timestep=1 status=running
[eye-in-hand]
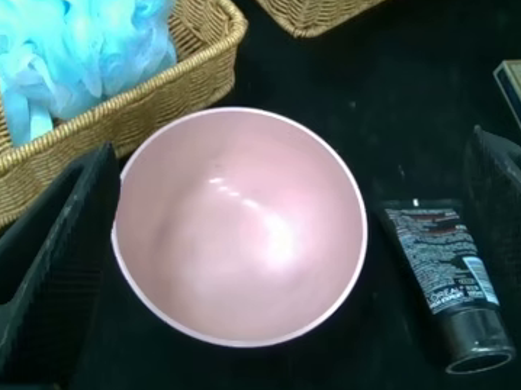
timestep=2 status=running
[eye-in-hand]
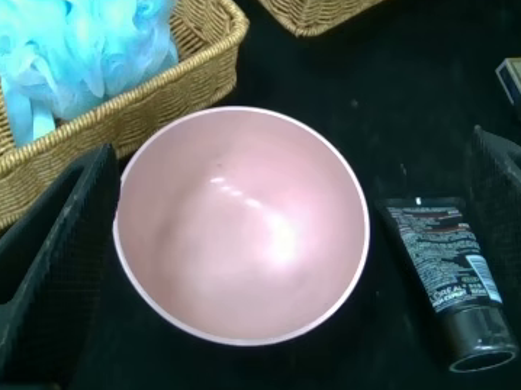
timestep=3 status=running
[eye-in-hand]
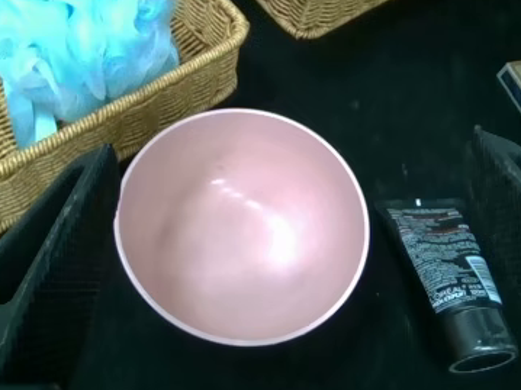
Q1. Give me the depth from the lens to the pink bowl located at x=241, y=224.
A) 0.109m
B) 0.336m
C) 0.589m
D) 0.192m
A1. B

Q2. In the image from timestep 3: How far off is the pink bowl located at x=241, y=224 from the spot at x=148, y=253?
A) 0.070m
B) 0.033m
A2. A

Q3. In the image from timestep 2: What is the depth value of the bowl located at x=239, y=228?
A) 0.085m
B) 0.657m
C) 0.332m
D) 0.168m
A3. C

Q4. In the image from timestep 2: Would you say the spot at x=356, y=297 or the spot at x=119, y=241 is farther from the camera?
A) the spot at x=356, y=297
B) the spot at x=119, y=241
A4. A

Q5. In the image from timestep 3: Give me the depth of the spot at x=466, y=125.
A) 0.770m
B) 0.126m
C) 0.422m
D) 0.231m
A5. C

